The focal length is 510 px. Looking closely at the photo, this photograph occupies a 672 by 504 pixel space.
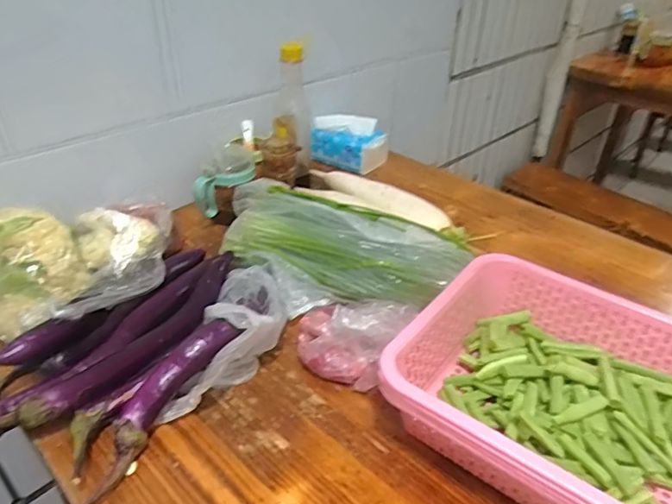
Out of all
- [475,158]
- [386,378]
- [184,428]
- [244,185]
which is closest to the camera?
[386,378]

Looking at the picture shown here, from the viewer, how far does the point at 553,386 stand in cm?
48.0

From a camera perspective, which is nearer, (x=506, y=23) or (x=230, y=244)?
(x=230, y=244)

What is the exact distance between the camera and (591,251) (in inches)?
30.37

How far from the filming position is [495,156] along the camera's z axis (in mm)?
1629

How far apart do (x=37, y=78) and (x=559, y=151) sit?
66.09 inches

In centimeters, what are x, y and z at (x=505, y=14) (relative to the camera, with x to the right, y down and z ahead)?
(44.9, -63.1, 135.1)

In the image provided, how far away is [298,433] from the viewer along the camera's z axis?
1.609 feet

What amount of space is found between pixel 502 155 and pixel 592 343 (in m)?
1.221

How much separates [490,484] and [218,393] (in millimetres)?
274

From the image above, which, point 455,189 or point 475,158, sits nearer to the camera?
point 455,189

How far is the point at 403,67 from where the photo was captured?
114.1cm

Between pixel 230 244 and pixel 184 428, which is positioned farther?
pixel 230 244

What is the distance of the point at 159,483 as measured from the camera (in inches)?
17.58

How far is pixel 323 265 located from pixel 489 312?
0.202 m

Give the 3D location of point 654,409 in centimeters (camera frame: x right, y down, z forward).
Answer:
(29.3, 14.5, 46.8)

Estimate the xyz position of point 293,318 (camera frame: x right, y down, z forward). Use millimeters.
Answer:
(-50, 78, 602)

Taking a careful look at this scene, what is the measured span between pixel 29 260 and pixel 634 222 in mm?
1456

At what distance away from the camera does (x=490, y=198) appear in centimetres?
87.4

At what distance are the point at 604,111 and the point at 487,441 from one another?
2.337m

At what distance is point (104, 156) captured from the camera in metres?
0.753

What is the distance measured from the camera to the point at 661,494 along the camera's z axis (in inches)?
17.01

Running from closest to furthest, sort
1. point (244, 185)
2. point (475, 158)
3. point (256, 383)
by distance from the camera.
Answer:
1. point (256, 383)
2. point (244, 185)
3. point (475, 158)
